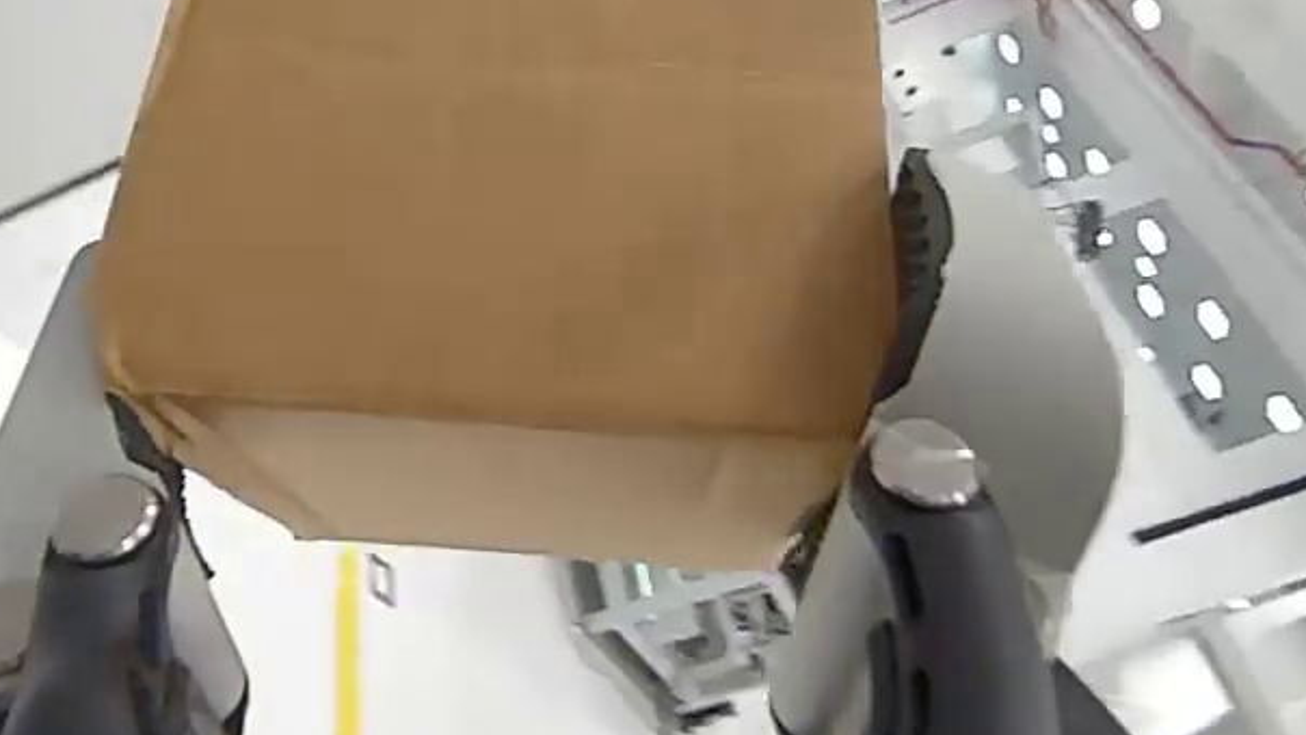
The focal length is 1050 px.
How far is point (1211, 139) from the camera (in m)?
6.35
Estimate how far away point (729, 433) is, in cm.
9.7
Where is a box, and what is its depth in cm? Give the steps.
Position in the image: (513, 111)
Opposite edges: (125, 166), (886, 191)
Size in the image = √((886 - 125)² + (191 - 166)²) = 761 px
Real size ≈ 7.8 cm
Distance = focal length × real size / size in the image = 1050 × 7.8 / 761 = 10.8 cm
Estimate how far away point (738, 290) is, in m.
0.10
